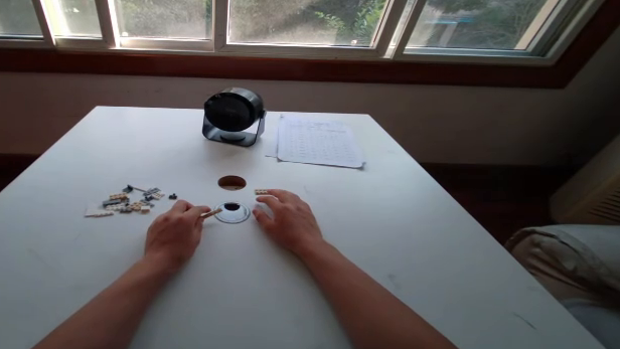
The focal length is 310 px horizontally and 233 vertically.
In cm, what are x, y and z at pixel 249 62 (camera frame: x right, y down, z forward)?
(-27.8, -70.0, 139.1)

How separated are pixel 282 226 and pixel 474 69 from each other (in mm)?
1753

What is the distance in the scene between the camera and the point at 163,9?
5075mm

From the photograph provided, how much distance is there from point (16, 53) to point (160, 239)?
1493 mm

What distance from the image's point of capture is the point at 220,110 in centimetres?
72.4

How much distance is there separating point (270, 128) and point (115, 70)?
2.989ft

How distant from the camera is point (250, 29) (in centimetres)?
117.7

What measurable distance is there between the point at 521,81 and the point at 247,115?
1836 millimetres

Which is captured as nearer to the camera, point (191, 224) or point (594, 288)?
point (191, 224)

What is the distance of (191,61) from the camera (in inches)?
50.38

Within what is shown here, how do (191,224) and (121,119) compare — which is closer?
(191,224)

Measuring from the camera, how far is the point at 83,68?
115.8 cm

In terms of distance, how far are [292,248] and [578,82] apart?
2130mm

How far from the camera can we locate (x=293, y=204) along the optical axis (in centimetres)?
56.8

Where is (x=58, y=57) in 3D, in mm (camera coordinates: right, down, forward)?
(-1117, -685, 1094)

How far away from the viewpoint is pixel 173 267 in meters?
0.437

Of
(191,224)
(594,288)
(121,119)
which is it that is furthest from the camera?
(594,288)

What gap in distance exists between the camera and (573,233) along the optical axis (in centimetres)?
119.8

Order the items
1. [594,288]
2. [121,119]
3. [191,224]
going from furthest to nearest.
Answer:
[594,288] → [121,119] → [191,224]

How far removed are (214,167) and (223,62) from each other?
939 millimetres

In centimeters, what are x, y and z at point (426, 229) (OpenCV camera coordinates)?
(19.4, 12.3, 66.9)

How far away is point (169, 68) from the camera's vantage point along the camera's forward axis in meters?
1.292
